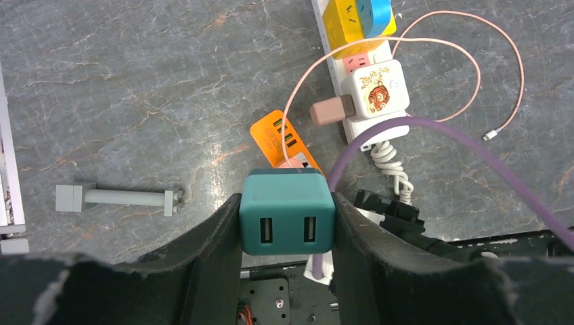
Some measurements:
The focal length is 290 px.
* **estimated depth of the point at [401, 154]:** 41.6 cm
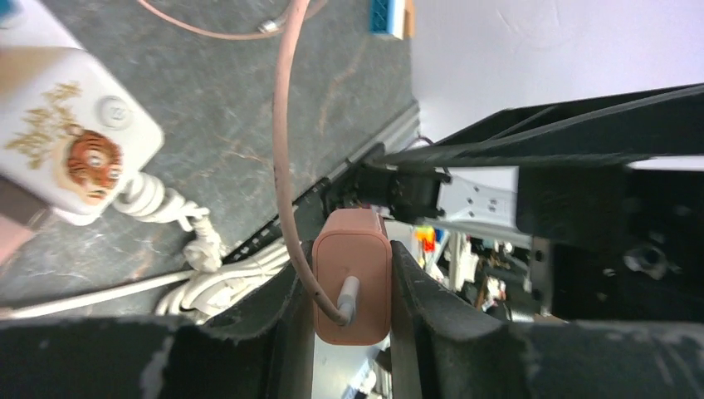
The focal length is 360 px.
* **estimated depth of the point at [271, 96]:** 37.8 cm
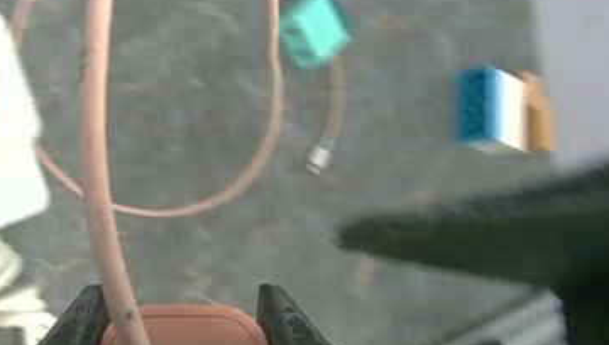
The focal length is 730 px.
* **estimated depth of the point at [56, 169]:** 37.7 cm
